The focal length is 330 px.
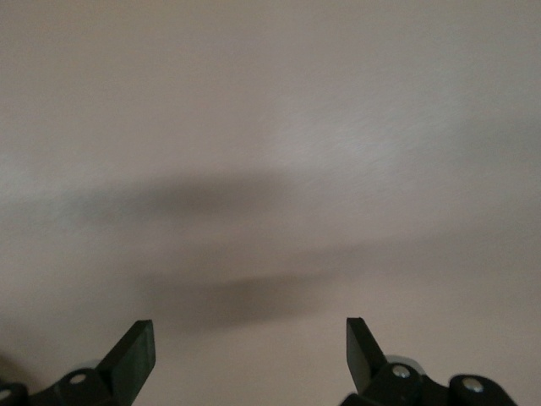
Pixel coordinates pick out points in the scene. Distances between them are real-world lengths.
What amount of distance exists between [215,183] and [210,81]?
72 mm

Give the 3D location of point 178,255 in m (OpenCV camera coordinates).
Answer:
(-0.070, 0.038, 0.243)

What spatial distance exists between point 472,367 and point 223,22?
0.317 metres

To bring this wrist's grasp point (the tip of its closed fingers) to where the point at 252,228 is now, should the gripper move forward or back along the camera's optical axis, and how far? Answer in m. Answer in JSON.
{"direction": "forward", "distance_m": 0.077}

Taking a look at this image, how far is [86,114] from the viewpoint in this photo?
0.232 metres

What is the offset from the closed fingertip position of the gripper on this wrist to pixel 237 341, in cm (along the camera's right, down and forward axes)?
(-1.6, 4.6, 8.7)

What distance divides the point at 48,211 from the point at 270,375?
20.9 cm

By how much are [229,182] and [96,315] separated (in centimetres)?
14.6

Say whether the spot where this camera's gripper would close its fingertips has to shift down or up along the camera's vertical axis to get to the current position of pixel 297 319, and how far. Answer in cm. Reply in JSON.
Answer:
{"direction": "down", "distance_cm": 2.8}

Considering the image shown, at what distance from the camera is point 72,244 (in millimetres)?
242

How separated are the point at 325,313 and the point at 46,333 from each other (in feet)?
0.706

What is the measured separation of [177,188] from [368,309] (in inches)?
6.70

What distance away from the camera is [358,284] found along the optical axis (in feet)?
0.806

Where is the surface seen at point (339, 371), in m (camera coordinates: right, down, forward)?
(0.052, 0.130, 0.253)

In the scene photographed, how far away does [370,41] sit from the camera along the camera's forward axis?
0.741 ft

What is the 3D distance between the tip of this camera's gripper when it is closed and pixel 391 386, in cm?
8.2

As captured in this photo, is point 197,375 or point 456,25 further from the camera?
point 197,375

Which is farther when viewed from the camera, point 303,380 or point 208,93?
point 303,380

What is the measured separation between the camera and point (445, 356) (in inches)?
9.91

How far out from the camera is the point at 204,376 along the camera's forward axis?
254 mm

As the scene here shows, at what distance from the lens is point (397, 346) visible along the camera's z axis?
251 millimetres

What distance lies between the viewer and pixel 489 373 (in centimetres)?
25.3

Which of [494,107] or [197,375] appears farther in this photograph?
[197,375]

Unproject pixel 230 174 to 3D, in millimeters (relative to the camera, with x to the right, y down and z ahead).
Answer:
(-30, -21, 236)

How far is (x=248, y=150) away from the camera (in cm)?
23.4
